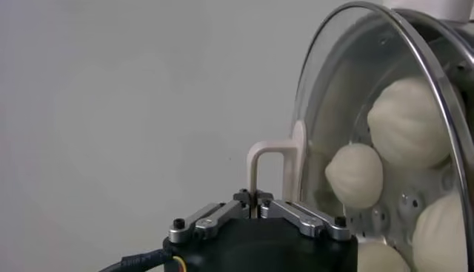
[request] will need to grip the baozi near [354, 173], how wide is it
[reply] 2.4 inches
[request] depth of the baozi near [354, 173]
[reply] 10.7 inches
